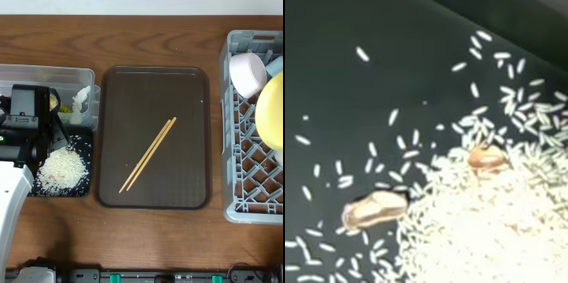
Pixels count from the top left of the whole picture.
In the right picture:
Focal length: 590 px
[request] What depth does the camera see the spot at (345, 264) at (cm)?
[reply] Close to 26 centimeters.
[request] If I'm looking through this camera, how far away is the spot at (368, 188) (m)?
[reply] Looks like 0.26 meters.
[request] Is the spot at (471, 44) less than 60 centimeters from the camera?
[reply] yes
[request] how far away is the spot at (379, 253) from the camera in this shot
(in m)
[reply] 0.26 meters, roughly.
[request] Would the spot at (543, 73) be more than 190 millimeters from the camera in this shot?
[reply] yes
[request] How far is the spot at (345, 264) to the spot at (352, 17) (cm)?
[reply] It comes to 11 centimeters.
